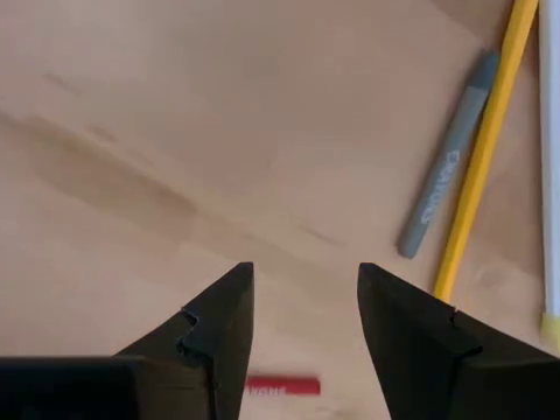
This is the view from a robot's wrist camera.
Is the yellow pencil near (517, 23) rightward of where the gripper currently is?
yes
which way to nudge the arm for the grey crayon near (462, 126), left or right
Right, I think.
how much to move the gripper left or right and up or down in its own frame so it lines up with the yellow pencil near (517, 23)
Shift 3.0in right and 2.8in up.
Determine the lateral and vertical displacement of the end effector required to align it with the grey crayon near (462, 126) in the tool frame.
Move 2.5in right and 1.4in up.
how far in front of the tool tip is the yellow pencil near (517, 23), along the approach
Approximately 2.0in.
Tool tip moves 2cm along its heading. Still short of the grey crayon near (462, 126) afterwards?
yes
